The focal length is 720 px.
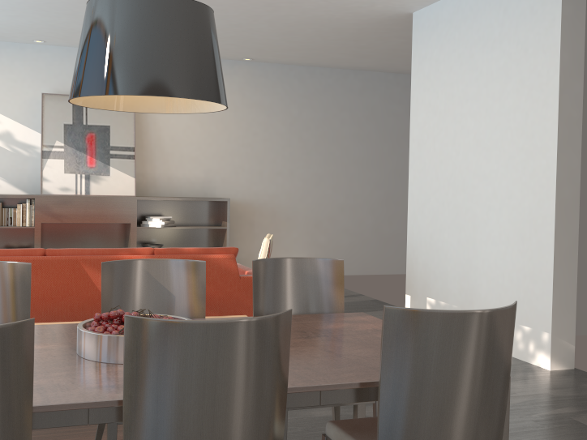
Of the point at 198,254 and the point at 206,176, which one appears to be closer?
the point at 198,254

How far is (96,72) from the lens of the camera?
2.35 metres

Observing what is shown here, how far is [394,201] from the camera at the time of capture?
11284mm

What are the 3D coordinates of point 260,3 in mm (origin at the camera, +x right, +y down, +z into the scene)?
(-327, -2154, 7112)

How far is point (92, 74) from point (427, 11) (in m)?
5.37

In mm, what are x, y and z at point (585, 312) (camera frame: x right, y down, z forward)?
(2734, 864, 6773)

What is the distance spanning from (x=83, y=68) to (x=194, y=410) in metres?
1.21

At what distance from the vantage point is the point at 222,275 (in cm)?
544

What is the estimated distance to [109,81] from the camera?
91.5 inches

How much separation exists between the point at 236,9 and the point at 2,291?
495 centimetres

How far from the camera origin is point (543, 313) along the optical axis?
17.9ft

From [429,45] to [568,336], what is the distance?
3.14 metres

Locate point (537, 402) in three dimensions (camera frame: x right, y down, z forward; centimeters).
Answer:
(153, 115, 456)

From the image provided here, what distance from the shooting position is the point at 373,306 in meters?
8.14

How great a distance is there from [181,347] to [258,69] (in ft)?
29.4

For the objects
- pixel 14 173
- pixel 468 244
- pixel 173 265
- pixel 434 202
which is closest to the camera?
pixel 173 265

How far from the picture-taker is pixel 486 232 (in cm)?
614

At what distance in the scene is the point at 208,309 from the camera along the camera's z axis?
5.47 m

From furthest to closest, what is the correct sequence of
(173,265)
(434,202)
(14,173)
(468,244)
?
1. (14,173)
2. (434,202)
3. (468,244)
4. (173,265)

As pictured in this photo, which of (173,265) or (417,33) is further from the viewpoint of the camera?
(417,33)

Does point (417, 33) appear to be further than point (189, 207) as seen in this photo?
No

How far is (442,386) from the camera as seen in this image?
2144mm

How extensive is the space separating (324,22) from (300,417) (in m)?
4.98
